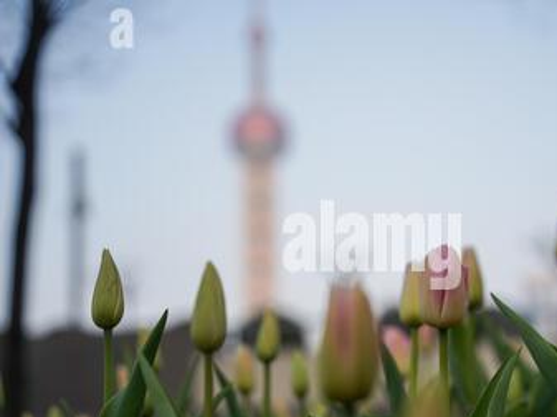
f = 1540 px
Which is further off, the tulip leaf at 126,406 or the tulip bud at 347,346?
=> the tulip leaf
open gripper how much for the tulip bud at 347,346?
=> 2.9 centimeters
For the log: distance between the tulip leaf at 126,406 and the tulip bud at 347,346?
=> 27.8 centimeters
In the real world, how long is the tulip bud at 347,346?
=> 6.0 centimeters
